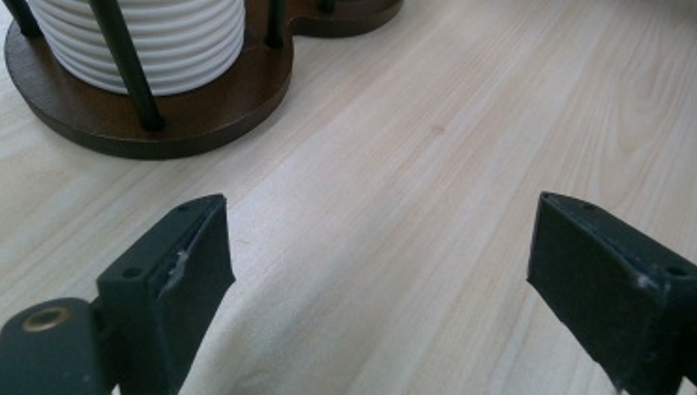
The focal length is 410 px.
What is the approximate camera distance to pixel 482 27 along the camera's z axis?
0.775ft

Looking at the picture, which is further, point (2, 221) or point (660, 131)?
point (660, 131)

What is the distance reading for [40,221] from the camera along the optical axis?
0.127 meters

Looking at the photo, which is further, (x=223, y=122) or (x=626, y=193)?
(x=626, y=193)

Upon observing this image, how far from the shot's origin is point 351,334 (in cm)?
13.0

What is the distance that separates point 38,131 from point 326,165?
0.105 meters

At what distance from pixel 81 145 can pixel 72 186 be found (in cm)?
1.7

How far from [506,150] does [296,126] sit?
9.7 centimetres

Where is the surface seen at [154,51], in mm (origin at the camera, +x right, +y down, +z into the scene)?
(-65, -49, 133)

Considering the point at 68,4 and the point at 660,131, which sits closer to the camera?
the point at 68,4

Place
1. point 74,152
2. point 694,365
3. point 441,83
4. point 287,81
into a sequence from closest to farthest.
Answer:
point 694,365, point 74,152, point 287,81, point 441,83

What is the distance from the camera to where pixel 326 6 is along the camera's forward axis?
0.192 meters

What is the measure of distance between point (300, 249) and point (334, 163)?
0.040 meters

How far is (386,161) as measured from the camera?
16.9 cm

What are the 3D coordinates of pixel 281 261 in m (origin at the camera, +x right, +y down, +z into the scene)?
(-0.023, 0.022, 0.138)

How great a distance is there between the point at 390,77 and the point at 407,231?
0.270 ft

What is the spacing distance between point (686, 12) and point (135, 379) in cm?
40.8

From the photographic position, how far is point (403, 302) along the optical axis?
5.49 inches

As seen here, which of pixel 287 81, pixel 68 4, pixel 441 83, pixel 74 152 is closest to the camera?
pixel 68 4

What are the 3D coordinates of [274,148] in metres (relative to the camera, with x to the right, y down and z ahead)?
(-0.029, -0.019, 0.161)

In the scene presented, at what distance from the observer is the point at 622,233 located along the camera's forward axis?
0.076 m

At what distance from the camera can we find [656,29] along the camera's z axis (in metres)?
0.281

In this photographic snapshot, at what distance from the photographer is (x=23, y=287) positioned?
0.382 ft
